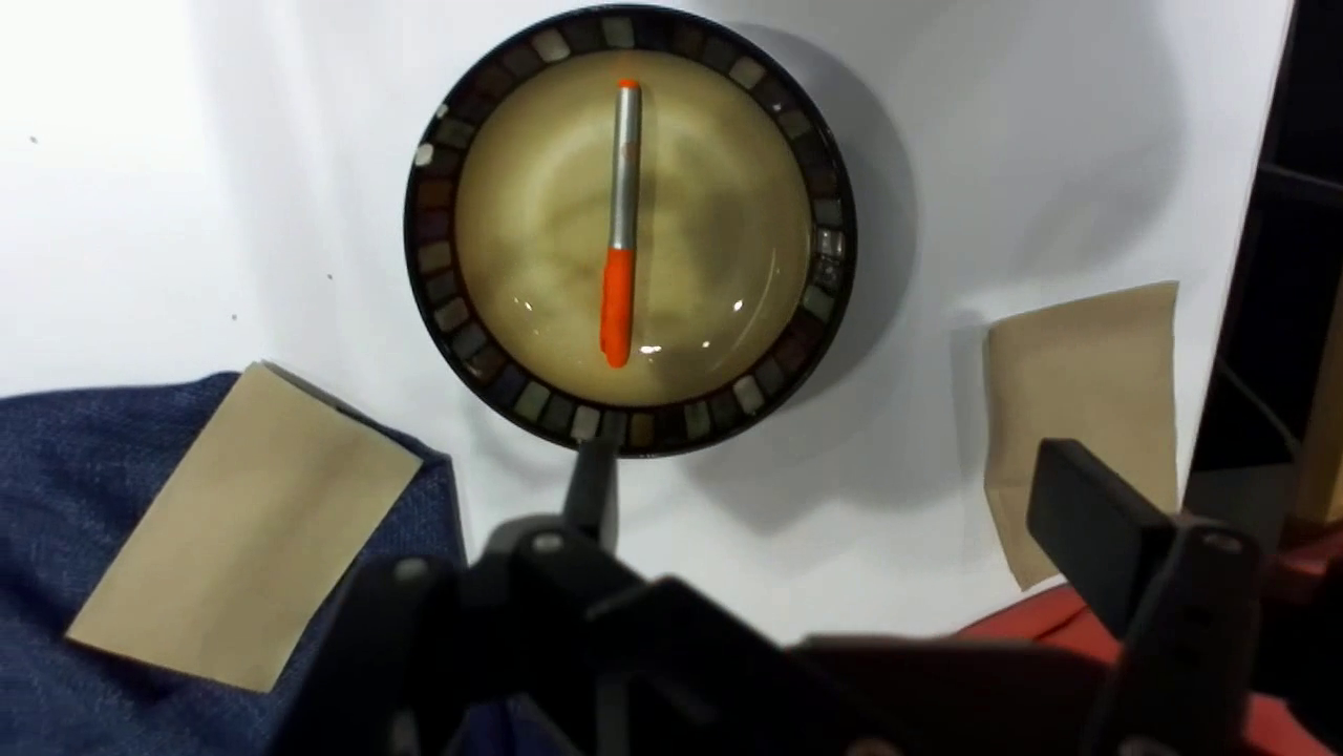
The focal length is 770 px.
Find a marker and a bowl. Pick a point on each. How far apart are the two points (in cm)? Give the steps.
Marker: pixel (617, 276), depth ≈ 38.3 cm
Bowl: pixel (748, 232), depth ≈ 38.1 cm
Gap across the image ≈ 6.9 cm
Depth gap = 38.3 - 38.1 = 0.2 cm
Distance = √(gap across the image² + depth gap²) = √(6.9² + 0.2²) = 6.9 cm
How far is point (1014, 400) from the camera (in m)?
0.434
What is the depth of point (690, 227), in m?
0.382
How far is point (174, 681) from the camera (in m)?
0.438
